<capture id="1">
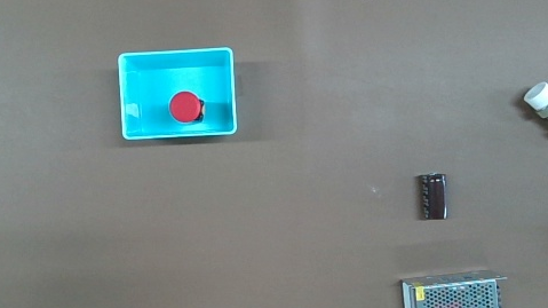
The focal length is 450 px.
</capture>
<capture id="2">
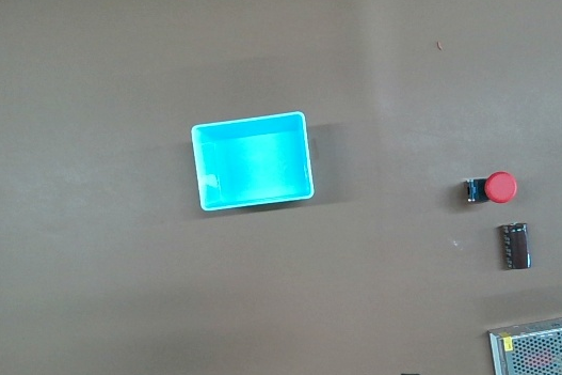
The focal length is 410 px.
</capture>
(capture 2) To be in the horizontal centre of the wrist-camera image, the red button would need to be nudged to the left.
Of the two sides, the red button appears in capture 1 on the left.
